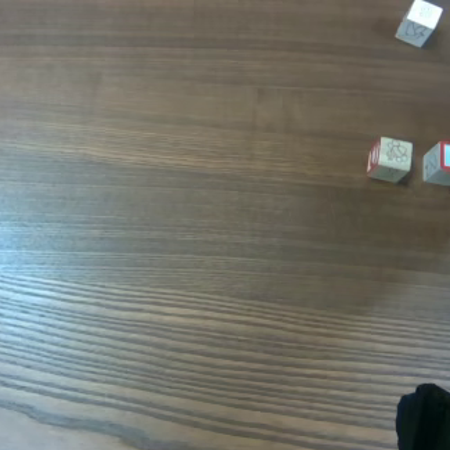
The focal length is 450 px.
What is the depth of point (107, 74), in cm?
46.5
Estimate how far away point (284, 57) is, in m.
0.476
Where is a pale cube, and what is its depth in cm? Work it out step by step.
Location: (389, 166)
Edge pixels: (386, 181), (394, 139)
Apparent span = √((394 − 386)² + (181 − 139)²) = 43 px
True span ≈ 3.9 cm
Distance from the camera = focal length × true span ÷ apparent span = 450 × 3.9 ÷ 43 = 40.8 cm
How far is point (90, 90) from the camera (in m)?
0.459
